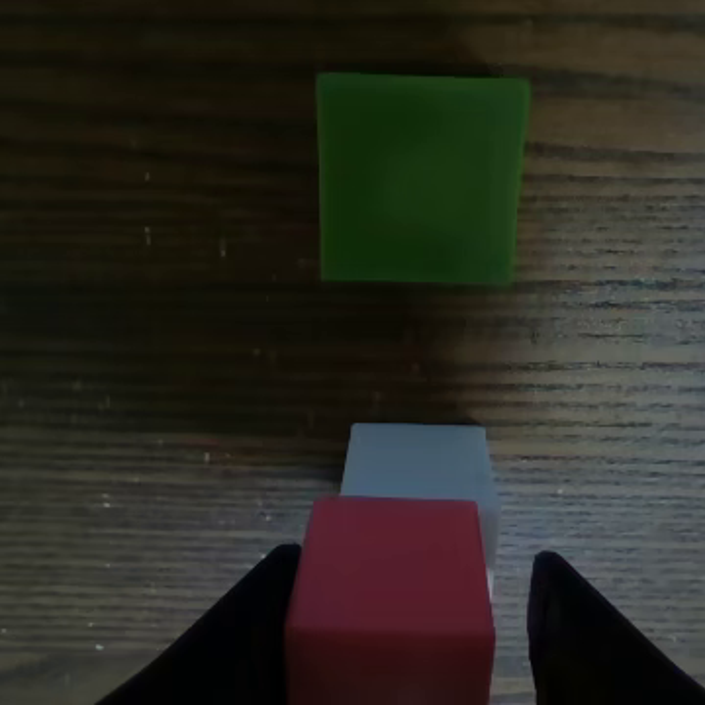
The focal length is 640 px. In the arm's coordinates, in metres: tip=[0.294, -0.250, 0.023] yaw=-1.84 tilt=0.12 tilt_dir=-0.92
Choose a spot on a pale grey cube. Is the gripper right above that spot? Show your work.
Pale grey cube: at (418, 467)
Spot straight below the gripper: (410, 588)
Gap right in the image ≈ 0.001 m
Gap up in the image ≈ 0.010 m
Image right, in the arm's axes = (cos(yaw), sin(yaw)) = (cos(-1.84), sin(-1.84)) = (-0.266, -0.964)
Image up, in the arm's axes = (-sin(yaw), cos(yaw)) = (0.964, -0.266)
Move = gap right × image right + gap up × image up = 0.001 × (-0.266, -0.964) + 0.010 × (0.964, -0.266) = (0.009, -0.004) m
Goal = tip + move = (0.294, -0.250) + (0.009, -0.004) = (0.303, -0.254) m
Length of the move = √(0.009² + (-0.004)²) = 0.010 m
Lined up (within 0.02 m)? 0.010 < 0.02, so yes
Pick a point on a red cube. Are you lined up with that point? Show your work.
Red cube: at (388, 596)
Spot straight below the gripper: (410, 588)
Gap right in the image ≈ -0.003 m
Gap up in the image ≈ 0.011 m
Image right, in the arm's axes = (cos(yaw), sin(yaw)) = (cos(-1.84), sin(-1.84)) = (-0.266, -0.964)
Image up, in the arm's axes = (-sin(yaw), cos(yaw)) = (0.964, -0.266)
Move = gap right × image right + gap up × image up = -0.003 × (-0.266, -0.964) + 0.011 × (0.964, -0.266) = (0.011, 0.000) m
Goal = tip + move = (0.294, -0.250) + (0.011, 0.000) = (0.305, -0.250) m
Length of the move = √(0.011² + 0.000²) = 0.011 m
Lined up (within 0.02 m)? 0.011 < 0.02, so yes
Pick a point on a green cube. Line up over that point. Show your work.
Green cube: at (420, 179)
Spot straight below the gripper: (410, 588)
Gap right in the image ≈ 0.001 m
Gap up in the image ≈ 0.059 m
Image right, in the arm's axes = (cos(yaw), sin(yaw)) = (cos(-1.84), sin(-1.84)) = (-0.266, -0.964)
Image up, in the arm's axes = (-sin(yaw), cos(yaw)) = (0.964, -0.266)
Move = gap right × image right + gap up × image up = 0.001 × (-0.266, -0.964) + 0.059 × (0.964, -0.266) = (0.057, -0.017) m
Goal = tip + move = (0.294, -0.250) + (0.057, -0.017) = (0.351, -0.267) m
Length of the move = √(0.057² + (-0.017)²) = 0.059 m
Already lined up (within 0.02 m)? 0.059 ≥ 0.02, so no
